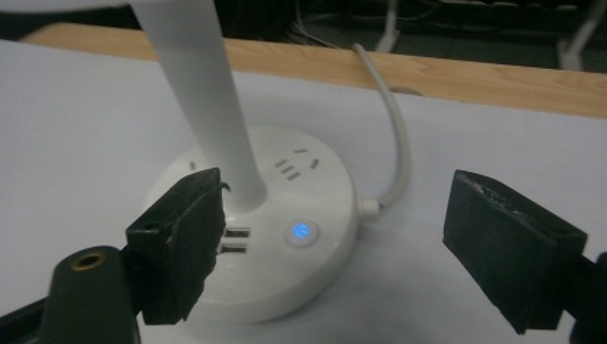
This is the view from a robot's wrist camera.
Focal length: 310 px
**Question:** Is a blue-lit button visible?
**Answer:** Yep

**Question:** From the viewpoint of this shot, is pixel (397, 326) under 10 cm away?
**Answer:** Nope

**Question:** Find a stem and give the pixel. Answer "none" if you can't see it.
**Answer:** (206, 93)

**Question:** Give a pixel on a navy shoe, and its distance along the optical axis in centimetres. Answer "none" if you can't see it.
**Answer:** none

